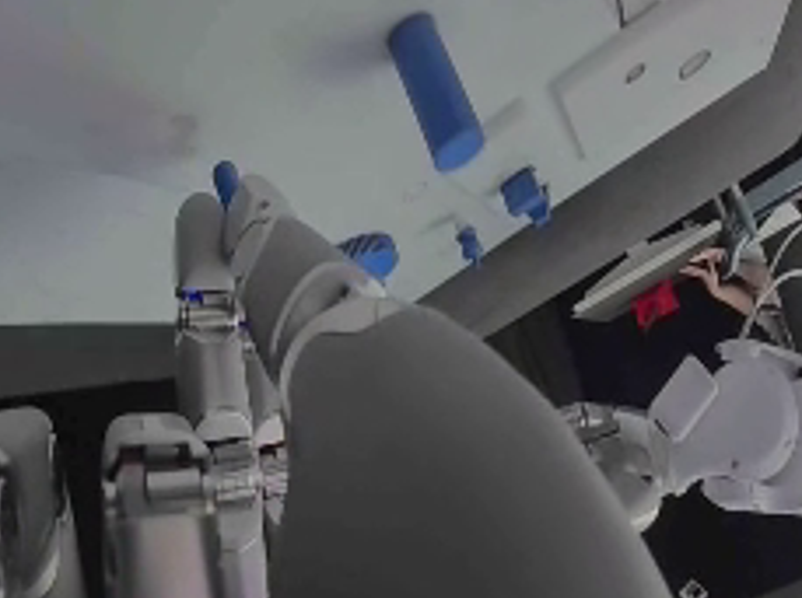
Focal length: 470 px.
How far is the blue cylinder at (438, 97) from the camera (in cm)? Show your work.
Actual size ≈ 4.4 cm
Edges: (406, 17), (465, 163)
Size in pixels = √((465 - 406)² + (163 - 17)²) = 157 px
Depth = focal length · actual size / size in pixels = 470 · 4.4 / 157 = 13.2 cm
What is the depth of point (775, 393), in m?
0.249
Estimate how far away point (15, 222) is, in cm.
14.1
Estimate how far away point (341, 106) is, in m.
0.168
